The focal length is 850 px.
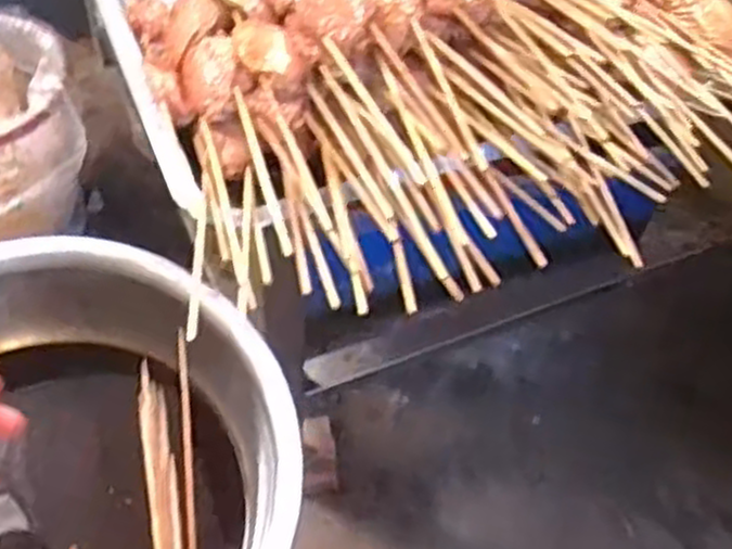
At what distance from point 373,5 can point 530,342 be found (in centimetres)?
65.6

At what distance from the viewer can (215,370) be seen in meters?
0.649

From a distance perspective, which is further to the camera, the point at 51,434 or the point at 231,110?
the point at 51,434

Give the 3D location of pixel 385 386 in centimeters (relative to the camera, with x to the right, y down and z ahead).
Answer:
(2.3, 13.2, 101.3)

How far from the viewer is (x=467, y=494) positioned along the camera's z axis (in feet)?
2.994

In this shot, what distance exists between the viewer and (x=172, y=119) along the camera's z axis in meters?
0.481

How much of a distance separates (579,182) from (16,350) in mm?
459

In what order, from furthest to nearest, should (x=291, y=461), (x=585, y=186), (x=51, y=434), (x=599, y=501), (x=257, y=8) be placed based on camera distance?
(x=599, y=501)
(x=51, y=434)
(x=291, y=461)
(x=257, y=8)
(x=585, y=186)

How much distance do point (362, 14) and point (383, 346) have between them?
0.468 m

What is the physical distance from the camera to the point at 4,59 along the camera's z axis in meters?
0.959

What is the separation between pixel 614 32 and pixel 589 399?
1.905ft

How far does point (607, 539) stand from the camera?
936mm

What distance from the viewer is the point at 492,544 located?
0.882 metres

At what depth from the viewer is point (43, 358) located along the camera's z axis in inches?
26.71

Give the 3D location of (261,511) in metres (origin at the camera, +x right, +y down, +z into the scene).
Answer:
(-0.068, 0.154, 0.562)

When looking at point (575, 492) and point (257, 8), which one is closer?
point (257, 8)

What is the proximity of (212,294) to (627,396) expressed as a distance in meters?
0.575

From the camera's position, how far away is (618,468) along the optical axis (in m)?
0.956

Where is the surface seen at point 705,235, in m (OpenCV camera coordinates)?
(0.387, -0.045, 0.980)

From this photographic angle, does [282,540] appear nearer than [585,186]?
No

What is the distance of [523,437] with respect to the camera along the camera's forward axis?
99.9cm

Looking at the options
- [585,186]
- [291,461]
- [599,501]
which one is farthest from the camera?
[599,501]

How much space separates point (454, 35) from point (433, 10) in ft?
0.062
